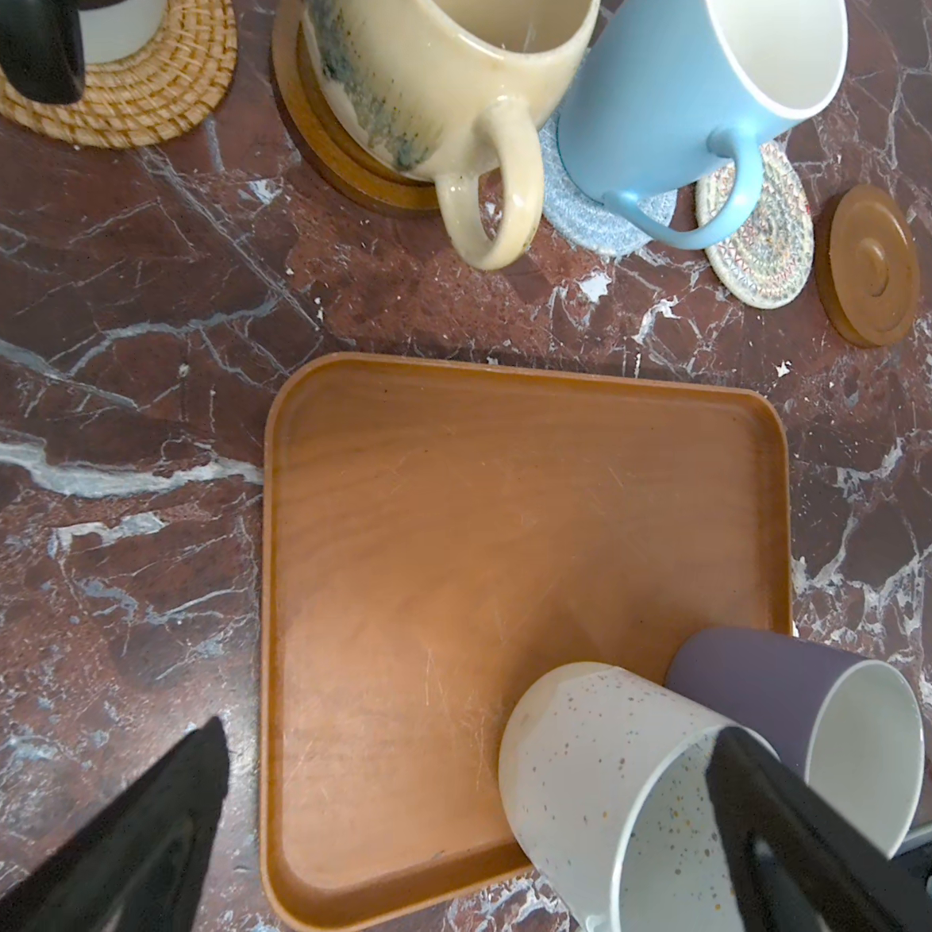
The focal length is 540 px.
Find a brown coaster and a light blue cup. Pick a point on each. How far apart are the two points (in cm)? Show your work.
Brown coaster: at (371, 186), depth ≈ 23.5 cm
Light blue cup: at (715, 63), depth ≈ 19.1 cm
Gap in the image plane ≈ 13.3 cm
Depth gap = 23.5 - 19.1 = 4.4 cm
Distance = √(gap in the image plane² + depth gap²) = √(13.3² + 4.4²) = 14.0 cm
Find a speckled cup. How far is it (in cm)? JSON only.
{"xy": [609, 741], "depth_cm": 19.9}
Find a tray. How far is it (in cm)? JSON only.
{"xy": [508, 523], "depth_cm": 26.6}
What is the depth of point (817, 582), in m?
0.366
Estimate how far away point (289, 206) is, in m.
0.231
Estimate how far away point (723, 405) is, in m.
0.330
